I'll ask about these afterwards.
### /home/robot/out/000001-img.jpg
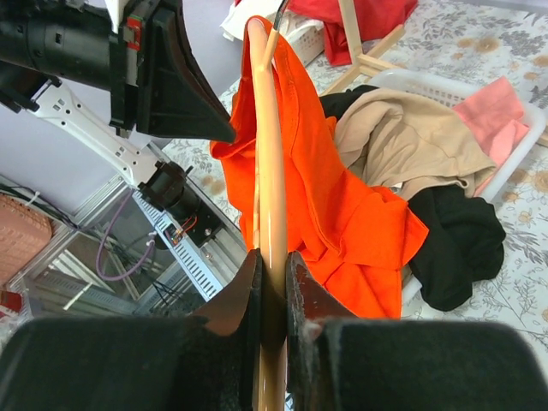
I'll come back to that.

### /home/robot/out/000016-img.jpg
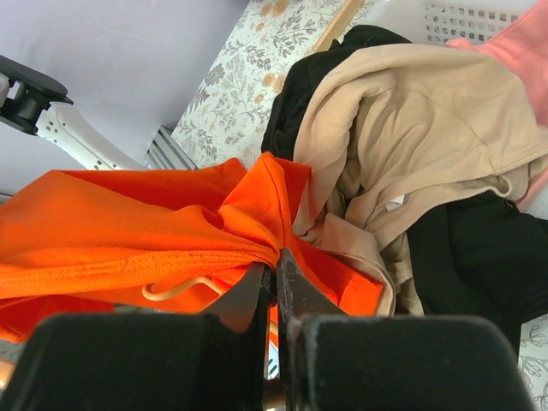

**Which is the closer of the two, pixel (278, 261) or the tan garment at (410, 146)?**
pixel (278, 261)

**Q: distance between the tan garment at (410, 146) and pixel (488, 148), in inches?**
2.5

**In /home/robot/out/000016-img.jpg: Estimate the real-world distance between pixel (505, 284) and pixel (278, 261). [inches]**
8.2

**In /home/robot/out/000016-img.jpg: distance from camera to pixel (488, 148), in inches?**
10.2

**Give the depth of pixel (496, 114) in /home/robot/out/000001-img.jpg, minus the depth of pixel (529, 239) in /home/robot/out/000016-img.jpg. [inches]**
9.4

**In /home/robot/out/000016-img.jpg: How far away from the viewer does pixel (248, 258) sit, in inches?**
5.3

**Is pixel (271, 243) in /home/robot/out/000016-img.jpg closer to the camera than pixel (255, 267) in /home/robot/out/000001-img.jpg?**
Nope.

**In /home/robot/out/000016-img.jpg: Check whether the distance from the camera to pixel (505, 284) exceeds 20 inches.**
Nope.

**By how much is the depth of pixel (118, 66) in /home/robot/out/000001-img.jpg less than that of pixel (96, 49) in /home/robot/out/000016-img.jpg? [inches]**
17.6

